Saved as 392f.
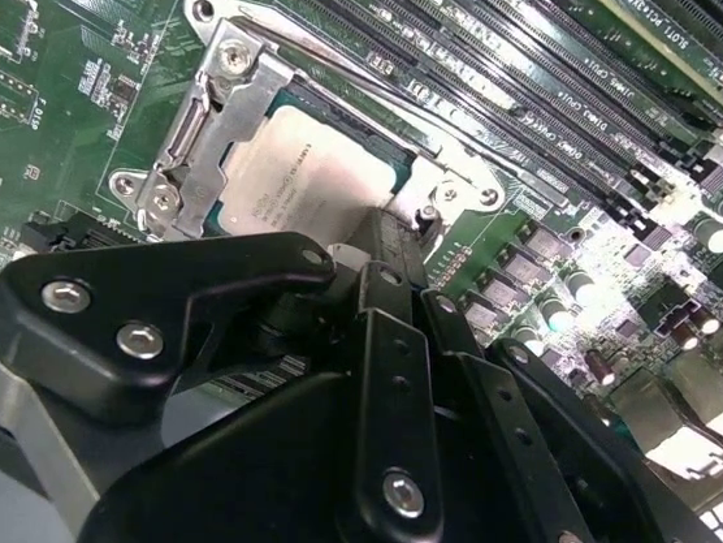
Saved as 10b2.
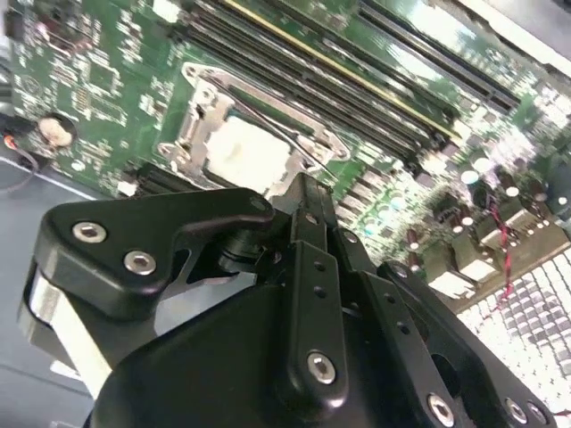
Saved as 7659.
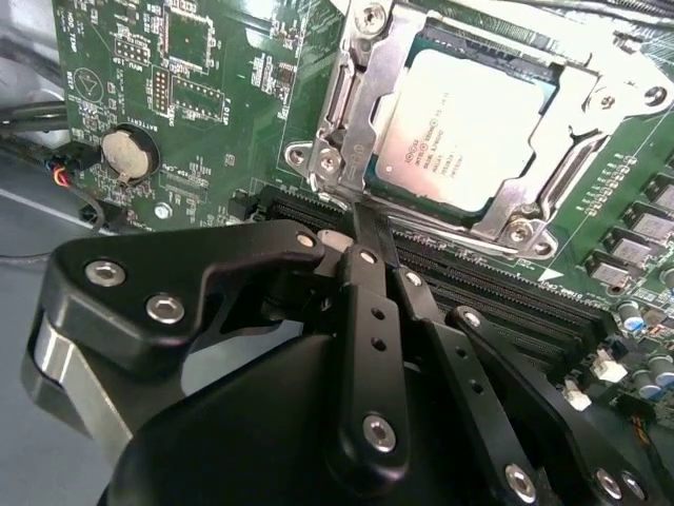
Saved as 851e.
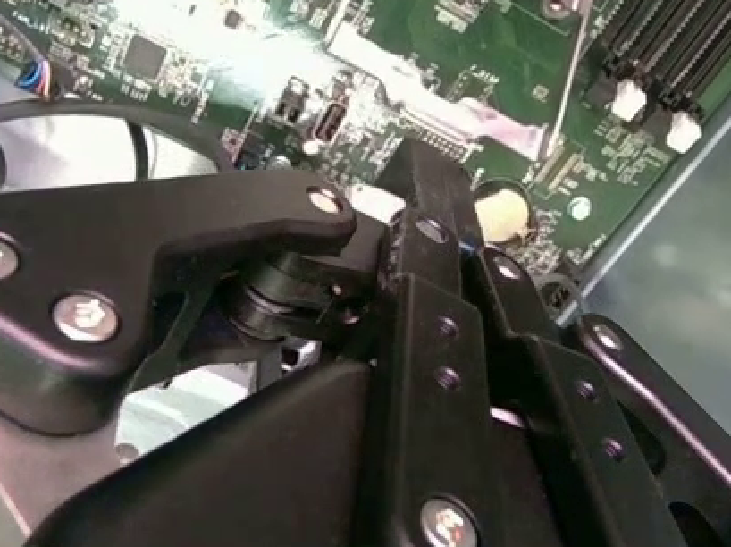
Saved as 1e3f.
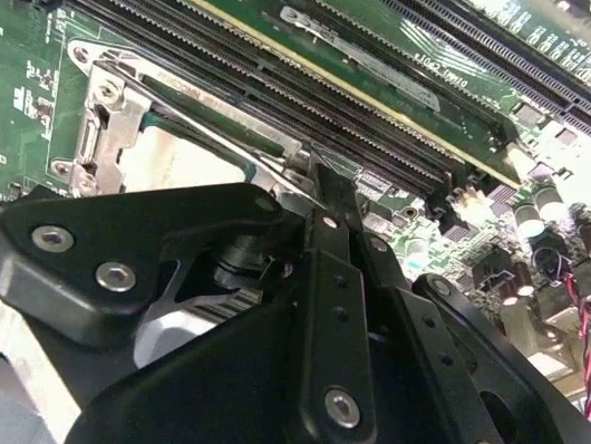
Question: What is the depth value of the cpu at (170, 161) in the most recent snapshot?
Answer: about 159 mm

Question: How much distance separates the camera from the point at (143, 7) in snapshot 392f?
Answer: about 130 mm

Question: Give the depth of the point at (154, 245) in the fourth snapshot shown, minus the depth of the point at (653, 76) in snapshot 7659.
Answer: -27 mm

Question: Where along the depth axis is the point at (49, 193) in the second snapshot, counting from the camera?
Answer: about 240 mm

